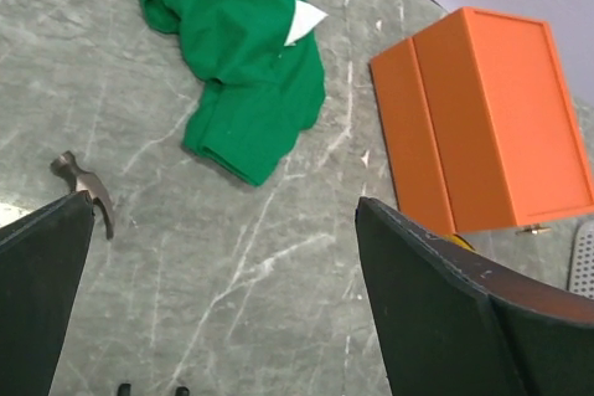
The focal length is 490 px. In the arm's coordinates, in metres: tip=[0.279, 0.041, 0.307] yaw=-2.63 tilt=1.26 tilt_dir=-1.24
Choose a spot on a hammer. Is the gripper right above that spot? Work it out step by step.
Hammer: pixel (66, 169)
Going straight down, the gripper lands at: (64, 271)
Offset right in the image ~ -0.011 m
Offset up in the image ~ 0.081 m
Image right, in the arm's axes = (cos(yaw), sin(yaw)) = (cos(-2.63), sin(-2.63)) = (-0.872, -0.490)
Image up, in the arm's axes = (-sin(yaw), cos(yaw)) = (0.490, -0.872)
Move = offset right * image right + offset up * image up = -0.011 * (-0.872, -0.490) + 0.081 * (0.490, -0.872) = (0.049, -0.065) m
New position = tip + move = (0.279, 0.041) + (0.049, -0.065) = (0.328, -0.024) m
Distance to move = sqrt(0.049**2 + (-0.065)**2) = 0.081 m
Lined up (within 0.02 m)? 0.081 >= 0.02, so no
